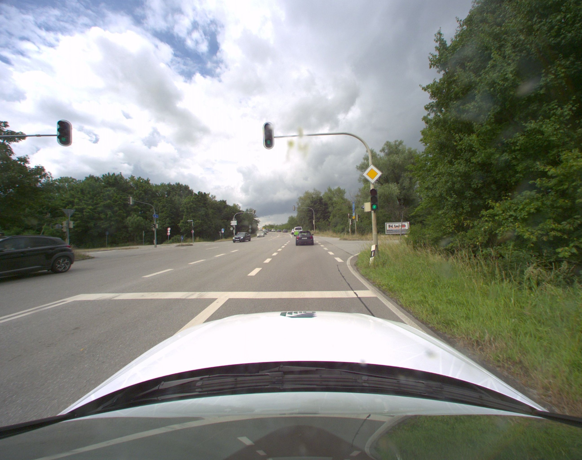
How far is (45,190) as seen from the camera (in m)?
14.1

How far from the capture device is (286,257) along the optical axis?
12.4m

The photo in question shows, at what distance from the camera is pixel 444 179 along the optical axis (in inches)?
331

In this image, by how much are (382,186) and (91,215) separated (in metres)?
52.9

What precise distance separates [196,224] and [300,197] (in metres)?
37.0

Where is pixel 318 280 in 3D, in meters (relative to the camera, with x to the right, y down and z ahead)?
(0.70, 1.55, 6.58)

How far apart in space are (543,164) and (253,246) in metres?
19.9

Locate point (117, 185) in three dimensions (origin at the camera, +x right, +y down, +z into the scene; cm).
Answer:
(-4036, -973, 4950)

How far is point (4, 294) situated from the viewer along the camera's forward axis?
18.6ft

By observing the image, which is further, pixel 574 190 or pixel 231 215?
pixel 231 215

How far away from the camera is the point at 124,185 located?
49.9m

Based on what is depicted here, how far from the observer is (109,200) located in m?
43.6

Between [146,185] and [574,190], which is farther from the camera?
[146,185]

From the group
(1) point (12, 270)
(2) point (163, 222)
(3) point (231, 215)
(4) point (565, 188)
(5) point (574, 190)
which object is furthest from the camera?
(3) point (231, 215)

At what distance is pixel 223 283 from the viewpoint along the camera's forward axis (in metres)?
6.39

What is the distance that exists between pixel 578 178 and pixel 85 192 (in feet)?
203

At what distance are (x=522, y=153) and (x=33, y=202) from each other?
1072 inches

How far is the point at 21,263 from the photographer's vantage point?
7.62m

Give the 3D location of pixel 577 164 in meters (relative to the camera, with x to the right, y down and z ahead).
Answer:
(6.13, -1.37, 4.73)

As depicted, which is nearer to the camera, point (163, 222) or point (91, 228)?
point (91, 228)

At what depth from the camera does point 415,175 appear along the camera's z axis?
13.4 m

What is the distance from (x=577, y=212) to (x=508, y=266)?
6.46 ft

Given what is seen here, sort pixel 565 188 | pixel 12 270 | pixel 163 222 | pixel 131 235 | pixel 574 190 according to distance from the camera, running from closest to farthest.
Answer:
1. pixel 574 190
2. pixel 565 188
3. pixel 12 270
4. pixel 131 235
5. pixel 163 222
